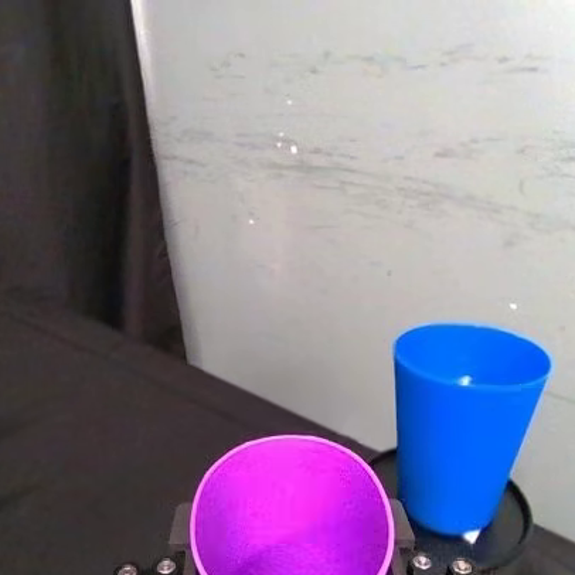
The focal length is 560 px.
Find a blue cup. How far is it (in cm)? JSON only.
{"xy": [452, 442], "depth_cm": 22.4}
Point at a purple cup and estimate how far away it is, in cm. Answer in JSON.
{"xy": [292, 523], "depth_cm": 17.2}
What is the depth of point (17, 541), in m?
0.380
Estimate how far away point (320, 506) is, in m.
0.168
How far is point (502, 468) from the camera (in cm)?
23.0
